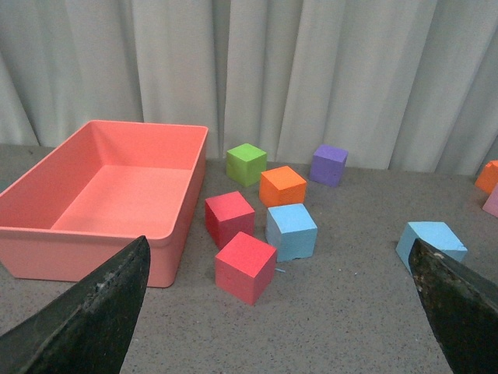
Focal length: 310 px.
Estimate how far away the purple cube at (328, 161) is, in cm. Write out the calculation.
Actual span ≈ 7.7 cm
Endpoints: (323, 183), (332, 147)
Apparent span = √((332 - 323)² + (183 - 147)²) = 37 px
Depth = focal length · actual span / apparent span = 310 · 7.7 / 37 = 64.5 cm
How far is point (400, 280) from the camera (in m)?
0.457
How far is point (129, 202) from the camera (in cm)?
57.6
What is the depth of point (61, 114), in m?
0.716
